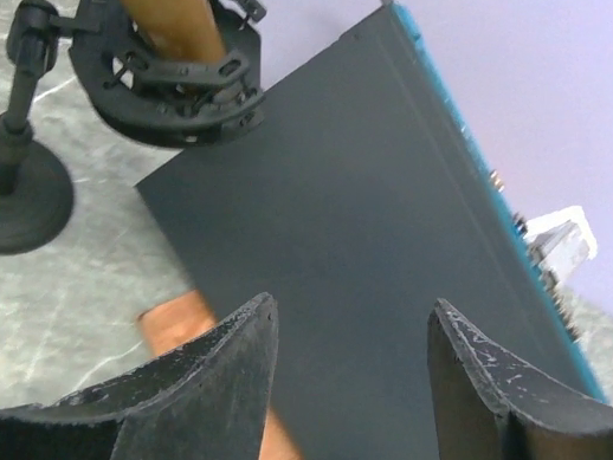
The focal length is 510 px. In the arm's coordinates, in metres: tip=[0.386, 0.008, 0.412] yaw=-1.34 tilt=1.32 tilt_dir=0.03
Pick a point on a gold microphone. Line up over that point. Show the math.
Gold microphone: pixel (163, 0)
Going straight down, the gripper lands at: (91, 390)
Gap right in the image ~ -0.059 m, ignoring height (the point only appears right of the landing spot because of the viewpoint)
Gap up in the image ~ 0.118 m
Image right, in the arm's axes = (cos(yaw), sin(yaw)) = (cos(-1.34), sin(-1.34)) = (0.229, -0.973)
Image up, in the arm's axes = (-sin(yaw), cos(yaw)) = (0.973, 0.229)
Move = gap right * image right + gap up * image up = -0.059 * (0.229, -0.973) + 0.118 * (0.973, 0.229) = (0.101, 0.084) m
Goal = tip + move = (0.386, 0.008) + (0.101, 0.084) = (0.487, 0.092) m
Distance to move = sqrt(0.101**2 + 0.084**2) = 0.131 m
Lined up before the move (within 0.02 m)? 0.131 >= 0.02, so no
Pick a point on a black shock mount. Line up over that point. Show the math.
Black shock mount: pixel (175, 59)
Going straight down, the gripper lands at: (91, 390)
Gap right in the image ~ -0.045 m, ignoring height (the point only appears right of the landing spot because of the viewpoint)
Gap up in the image ~ 0.115 m
Image right, in the arm's axes = (cos(yaw), sin(yaw)) = (cos(-1.34), sin(-1.34)) = (0.229, -0.973)
Image up, in the arm's axes = (-sin(yaw), cos(yaw)) = (0.973, 0.229)
Move = gap right * image right + gap up * image up = -0.045 * (0.229, -0.973) + 0.115 * (0.973, 0.229) = (0.102, 0.070) m
Goal = tip + move = (0.386, 0.008) + (0.102, 0.070) = (0.488, 0.078) m
Distance to move = sqrt(0.102**2 + 0.070**2) = 0.124 m
Lined up before the move (within 0.02 m)? 0.124 >= 0.02, so no
